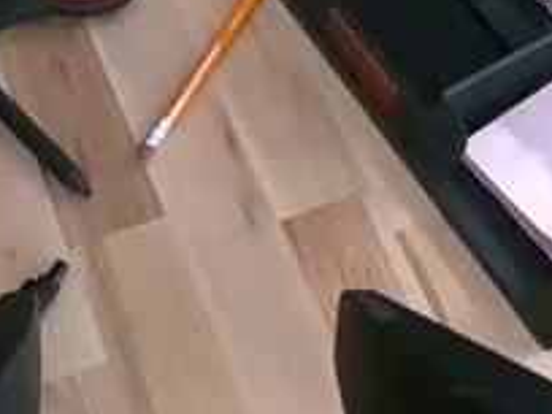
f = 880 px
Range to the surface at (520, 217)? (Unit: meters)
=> 0.375 m
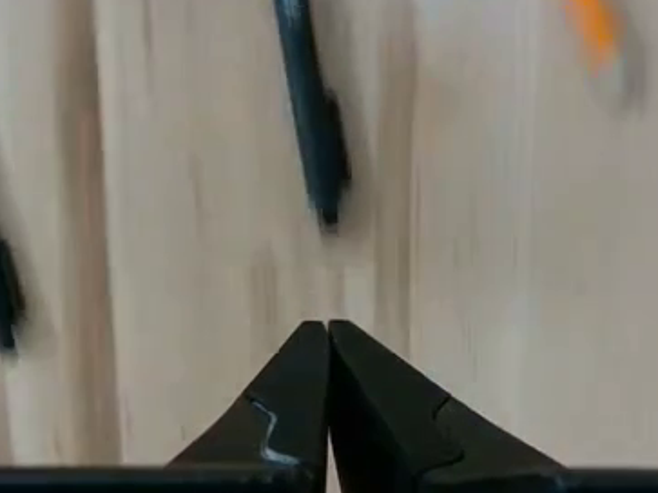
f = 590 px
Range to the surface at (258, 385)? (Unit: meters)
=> 0.077 m
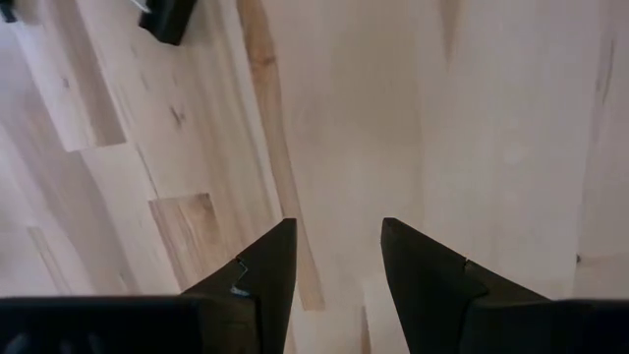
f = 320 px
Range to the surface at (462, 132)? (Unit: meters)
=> 0.178 m
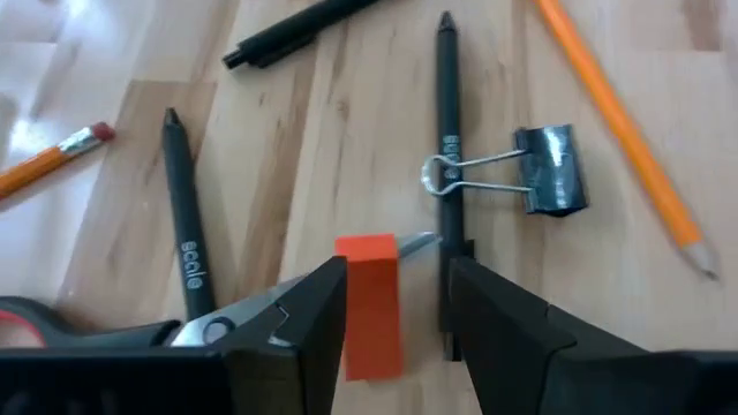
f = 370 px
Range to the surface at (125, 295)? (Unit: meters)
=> 0.145 m
